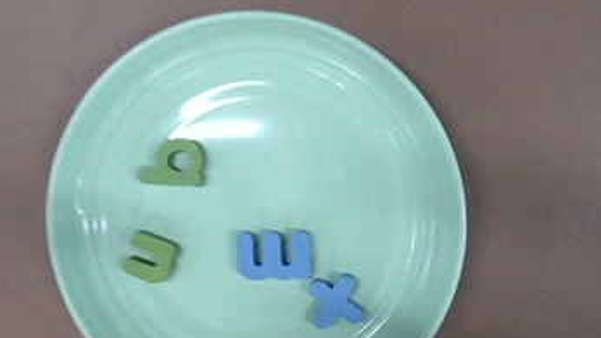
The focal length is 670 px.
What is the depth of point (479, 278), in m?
0.331
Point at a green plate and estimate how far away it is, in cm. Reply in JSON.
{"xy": [322, 143], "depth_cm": 32.9}
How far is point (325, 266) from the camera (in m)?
0.335
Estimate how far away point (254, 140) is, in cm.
33.3
